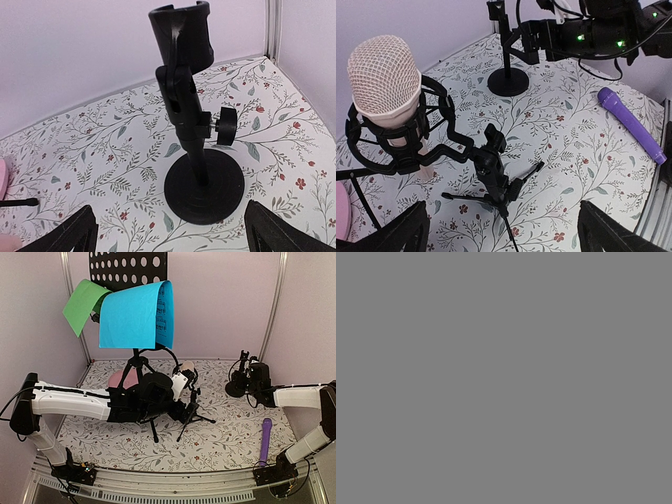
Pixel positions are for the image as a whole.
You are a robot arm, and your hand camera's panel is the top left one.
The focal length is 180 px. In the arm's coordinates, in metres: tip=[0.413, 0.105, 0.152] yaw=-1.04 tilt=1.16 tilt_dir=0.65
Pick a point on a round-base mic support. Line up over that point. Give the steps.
Round-base mic support: pixel (202, 178)
Spot straight below the gripper: (199, 235)
Offset right in the image ~ 0.013 m
Offset up in the image ~ 0.064 m
Image right, in the arm's axes = (cos(yaw), sin(yaw)) = (cos(-1.04), sin(-1.04)) = (0.506, -0.862)
Image up, in the arm's axes = (-sin(yaw), cos(yaw)) = (0.862, 0.506)
Move = offset right * image right + offset up * image up = 0.013 * (0.506, -0.862) + 0.064 * (0.862, 0.506) = (0.062, 0.021) m
Goal = tip + move = (0.413, 0.105) + (0.062, 0.021) = (0.475, 0.126) m
Distance to move = sqrt(0.062**2 + 0.021**2) = 0.065 m
Already lined up (within 0.02 m)? 0.065 >= 0.02, so no
